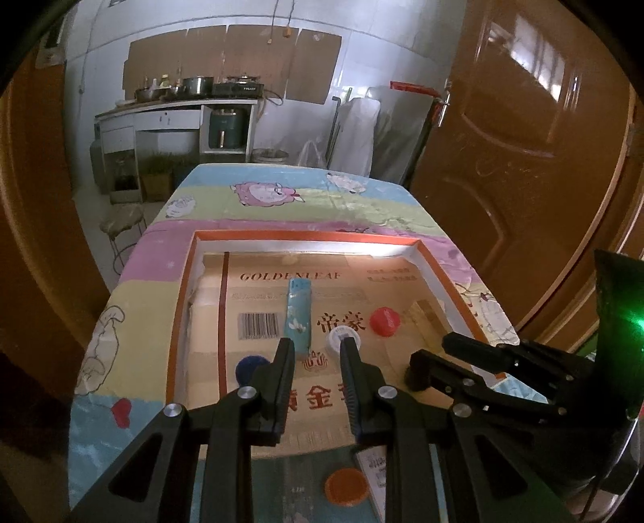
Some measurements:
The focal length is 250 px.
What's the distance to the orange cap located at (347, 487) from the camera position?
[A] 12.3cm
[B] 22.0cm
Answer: A
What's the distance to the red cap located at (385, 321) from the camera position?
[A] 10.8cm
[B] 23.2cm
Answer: B
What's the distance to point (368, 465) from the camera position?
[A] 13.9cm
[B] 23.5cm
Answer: A
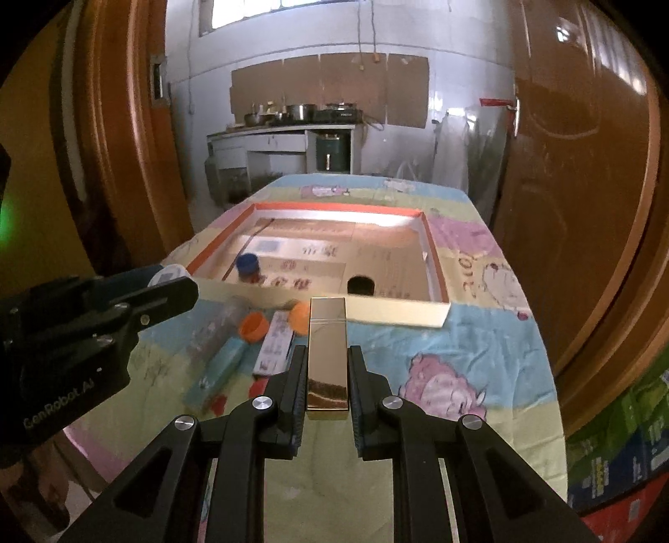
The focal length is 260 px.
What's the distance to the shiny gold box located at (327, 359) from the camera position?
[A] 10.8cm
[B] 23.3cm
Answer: A
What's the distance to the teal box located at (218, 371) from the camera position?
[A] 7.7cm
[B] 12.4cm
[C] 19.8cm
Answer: C
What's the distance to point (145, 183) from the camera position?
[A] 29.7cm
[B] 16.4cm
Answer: A
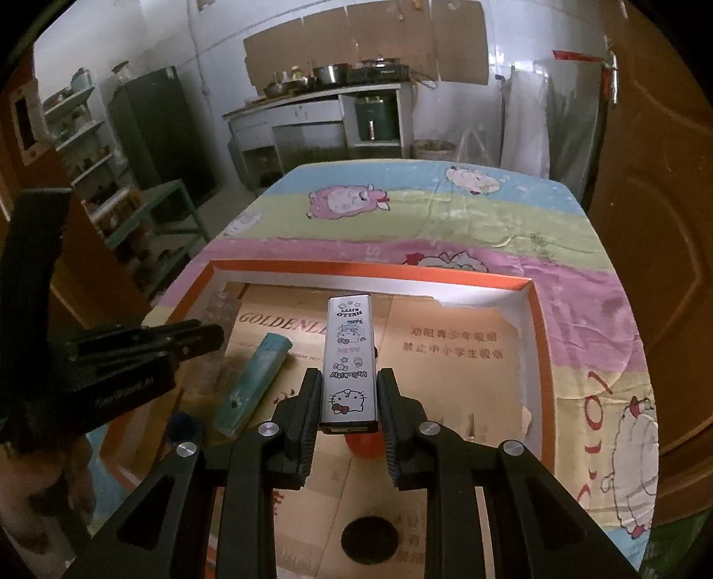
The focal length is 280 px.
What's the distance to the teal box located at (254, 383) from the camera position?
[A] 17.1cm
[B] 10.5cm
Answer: A
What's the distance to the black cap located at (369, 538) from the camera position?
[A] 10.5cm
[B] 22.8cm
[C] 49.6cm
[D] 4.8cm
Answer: A
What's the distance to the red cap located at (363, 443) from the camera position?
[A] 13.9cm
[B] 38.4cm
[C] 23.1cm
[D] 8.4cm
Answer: A
